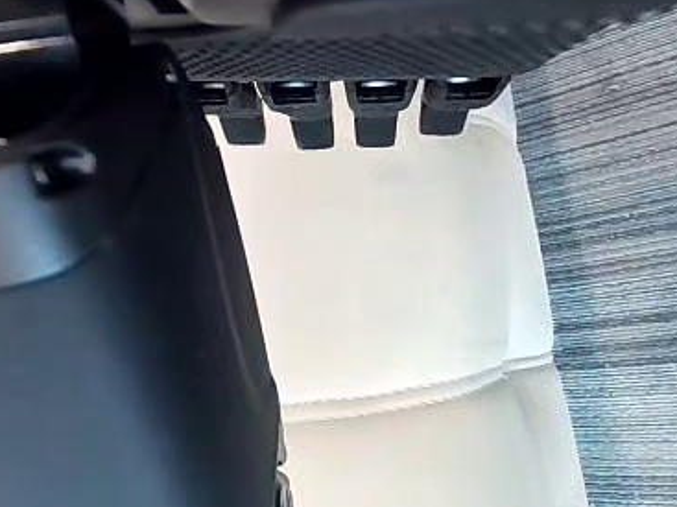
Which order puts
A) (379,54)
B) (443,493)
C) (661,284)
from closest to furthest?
(379,54) → (443,493) → (661,284)

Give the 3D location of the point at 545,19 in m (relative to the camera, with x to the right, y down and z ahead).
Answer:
(0.021, -0.024, 0.056)

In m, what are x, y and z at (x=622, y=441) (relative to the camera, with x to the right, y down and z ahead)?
(0.293, 0.193, 0.601)

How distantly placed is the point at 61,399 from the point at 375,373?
0.235 m

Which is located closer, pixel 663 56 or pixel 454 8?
pixel 454 8

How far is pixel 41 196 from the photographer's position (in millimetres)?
42

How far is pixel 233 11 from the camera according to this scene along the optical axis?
5.3 cm

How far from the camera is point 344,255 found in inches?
11.34

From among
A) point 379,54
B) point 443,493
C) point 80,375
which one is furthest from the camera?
point 443,493

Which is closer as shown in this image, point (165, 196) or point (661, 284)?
point (165, 196)

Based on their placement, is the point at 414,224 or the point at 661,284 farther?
the point at 661,284

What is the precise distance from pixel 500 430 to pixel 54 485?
0.245 meters

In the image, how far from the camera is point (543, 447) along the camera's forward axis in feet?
0.892

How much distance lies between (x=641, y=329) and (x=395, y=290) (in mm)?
421

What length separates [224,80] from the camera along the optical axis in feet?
0.259

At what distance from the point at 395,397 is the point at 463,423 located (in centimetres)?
3.3

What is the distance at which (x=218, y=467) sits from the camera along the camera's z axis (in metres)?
0.063

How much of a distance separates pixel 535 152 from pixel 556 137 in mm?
26

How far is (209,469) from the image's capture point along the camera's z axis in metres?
0.061

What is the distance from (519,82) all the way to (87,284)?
68.4cm

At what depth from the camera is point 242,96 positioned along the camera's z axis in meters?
0.101

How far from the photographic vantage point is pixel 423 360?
0.903 feet

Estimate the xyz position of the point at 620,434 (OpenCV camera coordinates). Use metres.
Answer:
(0.292, 0.186, 0.602)
